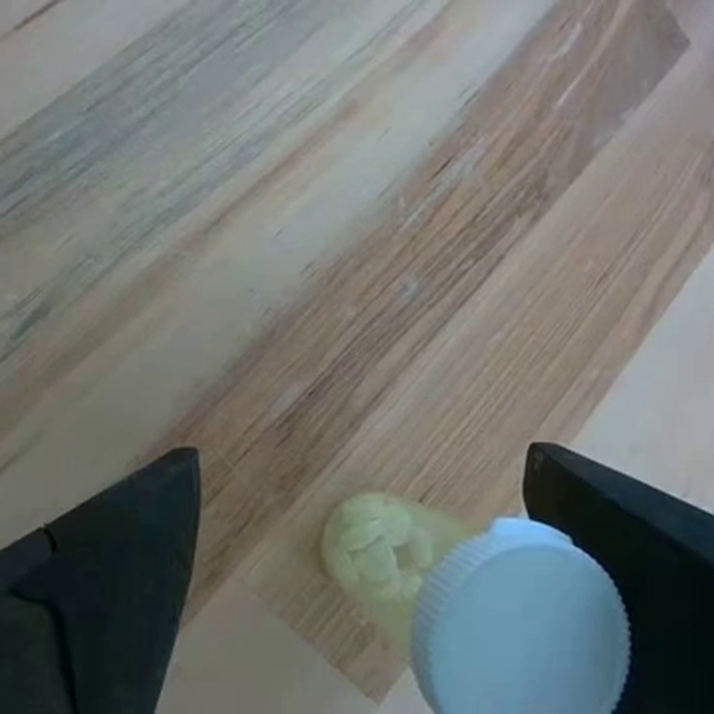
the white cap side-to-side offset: Right by 0.5 inches
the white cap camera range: 2.6 inches
